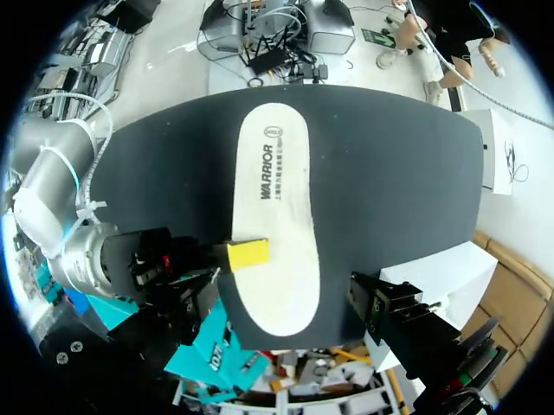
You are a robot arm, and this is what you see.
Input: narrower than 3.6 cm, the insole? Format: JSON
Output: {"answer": false}
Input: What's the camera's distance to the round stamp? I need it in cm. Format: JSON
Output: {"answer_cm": 15.9}
